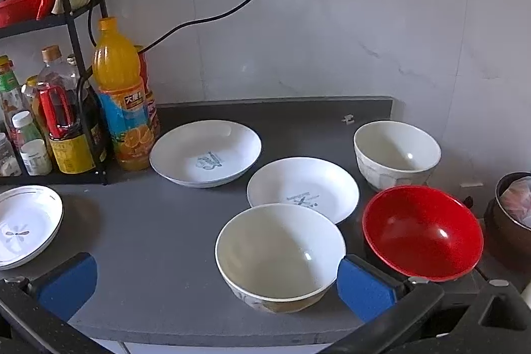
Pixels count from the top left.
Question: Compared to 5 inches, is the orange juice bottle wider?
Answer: no

